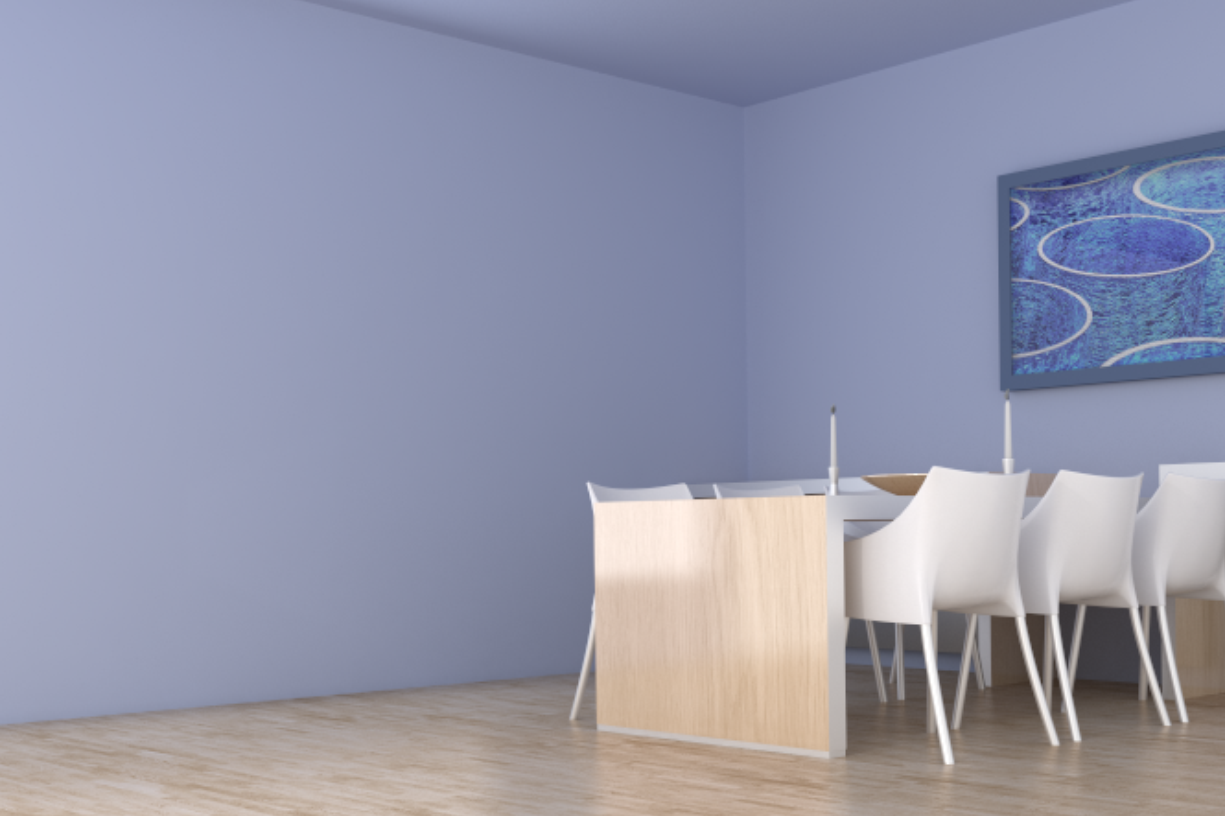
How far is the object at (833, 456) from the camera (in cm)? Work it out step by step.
Edge pixels: (834, 406), (833, 495)
Actual size ≈ 31.6 cm
Size in the image = sqrt((834 - 833)^2 + (495 - 406)^2) = 89 px
Focal length ≈ 1630 px
Depth = focal length * actual size / size in the image = 1630 * 31.6 / 89 = 578.7 cm
